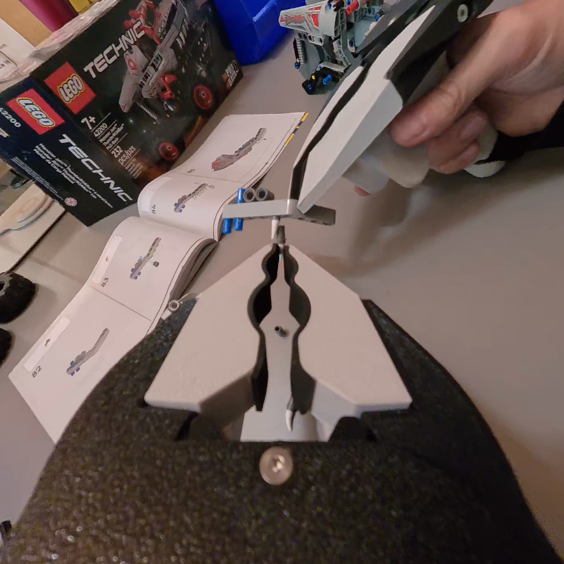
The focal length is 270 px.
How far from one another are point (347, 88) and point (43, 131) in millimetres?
287

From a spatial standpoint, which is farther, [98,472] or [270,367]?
[270,367]

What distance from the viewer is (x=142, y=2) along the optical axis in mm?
280

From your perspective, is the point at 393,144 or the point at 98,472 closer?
the point at 98,472

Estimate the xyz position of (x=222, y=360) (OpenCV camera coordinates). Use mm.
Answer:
(-16, 21, 75)

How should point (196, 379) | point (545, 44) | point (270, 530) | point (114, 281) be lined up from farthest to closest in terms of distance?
point (114, 281), point (545, 44), point (196, 379), point (270, 530)

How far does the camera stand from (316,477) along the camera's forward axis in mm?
49

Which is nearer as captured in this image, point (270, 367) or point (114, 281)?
point (270, 367)

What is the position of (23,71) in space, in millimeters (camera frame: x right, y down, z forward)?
(-233, -190, 240)

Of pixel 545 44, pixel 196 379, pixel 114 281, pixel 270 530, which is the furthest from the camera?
pixel 114 281

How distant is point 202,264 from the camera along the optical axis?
0.818ft

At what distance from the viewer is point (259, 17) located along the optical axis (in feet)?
1.253

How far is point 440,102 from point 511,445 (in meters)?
0.161

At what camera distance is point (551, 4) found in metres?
0.123

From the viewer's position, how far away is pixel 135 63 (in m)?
0.288

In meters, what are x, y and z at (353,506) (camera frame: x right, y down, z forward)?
(0.012, 0.037, 0.046)

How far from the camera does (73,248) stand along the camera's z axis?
0.334 m

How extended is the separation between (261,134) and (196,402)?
33.0 cm

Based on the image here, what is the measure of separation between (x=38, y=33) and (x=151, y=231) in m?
0.291

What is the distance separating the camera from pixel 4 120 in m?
0.243

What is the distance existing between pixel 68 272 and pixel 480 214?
15.80 inches

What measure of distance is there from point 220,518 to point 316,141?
158 mm

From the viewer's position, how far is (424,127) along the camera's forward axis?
0.131 m
